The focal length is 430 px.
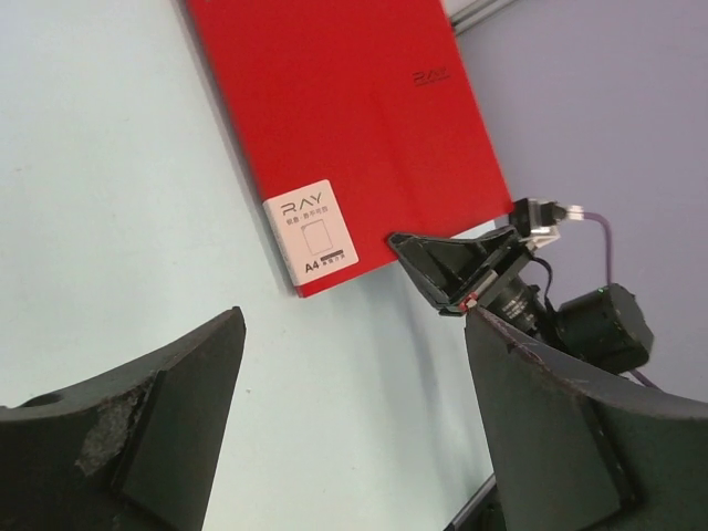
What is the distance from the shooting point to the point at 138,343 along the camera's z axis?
30.3 centimetres

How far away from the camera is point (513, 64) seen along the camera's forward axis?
2.508ft

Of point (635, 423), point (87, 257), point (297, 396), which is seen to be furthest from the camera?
point (297, 396)

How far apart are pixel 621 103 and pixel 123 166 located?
0.707 m

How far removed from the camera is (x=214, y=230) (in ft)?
1.178

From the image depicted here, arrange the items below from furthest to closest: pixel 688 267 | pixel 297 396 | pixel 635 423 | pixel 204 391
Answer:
pixel 688 267
pixel 297 396
pixel 204 391
pixel 635 423

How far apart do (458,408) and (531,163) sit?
1.505 ft

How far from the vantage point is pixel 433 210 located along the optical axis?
1.385ft

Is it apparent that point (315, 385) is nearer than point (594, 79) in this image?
Yes

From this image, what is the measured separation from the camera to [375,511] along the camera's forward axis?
1.431ft

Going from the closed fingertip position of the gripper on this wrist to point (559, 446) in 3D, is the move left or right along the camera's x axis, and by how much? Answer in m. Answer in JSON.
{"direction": "right", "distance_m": 0.040}

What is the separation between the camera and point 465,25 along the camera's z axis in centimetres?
79.7

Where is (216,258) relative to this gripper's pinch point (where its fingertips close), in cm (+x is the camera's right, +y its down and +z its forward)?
(-11.5, -2.7, 20.7)

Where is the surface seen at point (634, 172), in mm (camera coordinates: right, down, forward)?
(434, -152, 672)

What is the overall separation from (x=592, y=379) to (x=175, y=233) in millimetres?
316

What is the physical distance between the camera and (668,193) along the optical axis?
648 mm

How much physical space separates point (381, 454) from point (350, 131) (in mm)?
330

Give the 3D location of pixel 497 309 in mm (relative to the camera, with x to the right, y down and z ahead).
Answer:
(129, 37, 399)

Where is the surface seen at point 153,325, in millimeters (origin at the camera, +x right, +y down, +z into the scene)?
(-148, 41, 311)

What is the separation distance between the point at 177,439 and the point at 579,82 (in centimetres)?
80.4

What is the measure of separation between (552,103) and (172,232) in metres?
0.671

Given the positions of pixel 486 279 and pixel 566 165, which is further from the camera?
pixel 566 165

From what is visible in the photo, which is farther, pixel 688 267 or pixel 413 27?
pixel 688 267

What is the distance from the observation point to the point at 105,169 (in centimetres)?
30.6

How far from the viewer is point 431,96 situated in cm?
42.4

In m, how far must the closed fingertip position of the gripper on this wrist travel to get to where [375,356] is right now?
0.334

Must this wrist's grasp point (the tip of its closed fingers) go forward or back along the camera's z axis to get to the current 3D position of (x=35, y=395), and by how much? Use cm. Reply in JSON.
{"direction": "forward", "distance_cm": 10.7}
